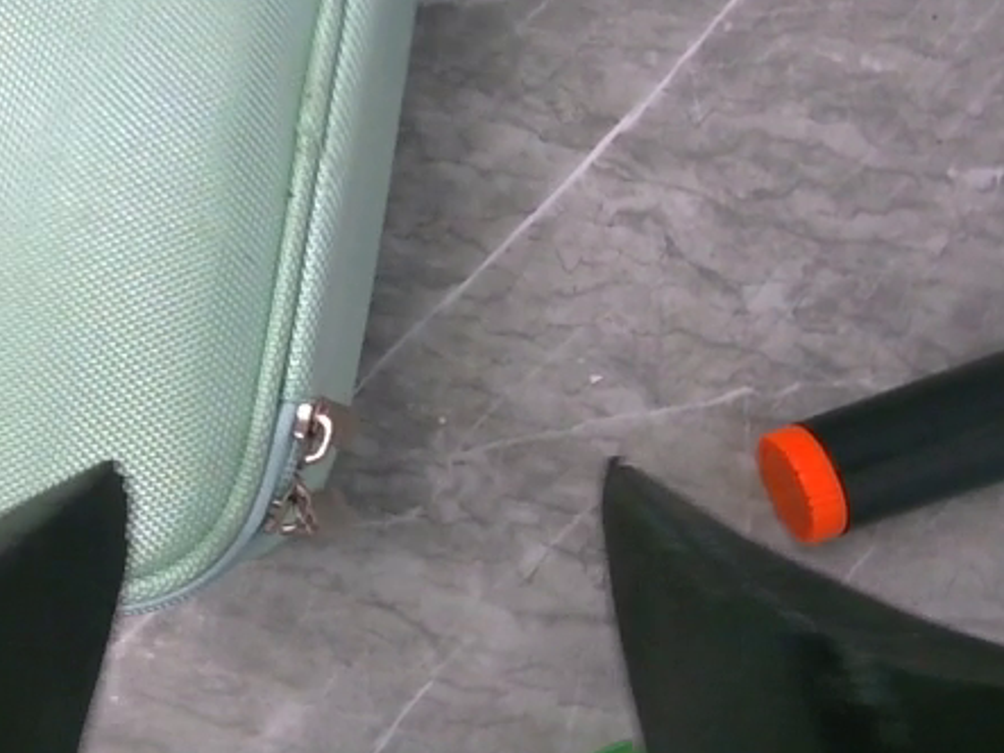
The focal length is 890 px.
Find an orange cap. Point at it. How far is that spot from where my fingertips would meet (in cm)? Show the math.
Where the fingertips would meet: pixel (364, 485), depth ≈ 14.9 cm
Orange cap: pixel (798, 475), depth ≈ 23.8 cm
Forward = object depth − fingertip depth = 23.8 − 14.9 = 8.9 cm
Right of the fingertips ≈ 11.3 cm
Down from the fingertips ≈ 0.9 cm
Straight-line distance = √(forward² + right² + down²) = √(8.9² + 11.3² + 0.9²) = 14.4 cm
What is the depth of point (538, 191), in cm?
27.8
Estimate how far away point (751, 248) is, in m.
0.274
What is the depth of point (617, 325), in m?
0.273
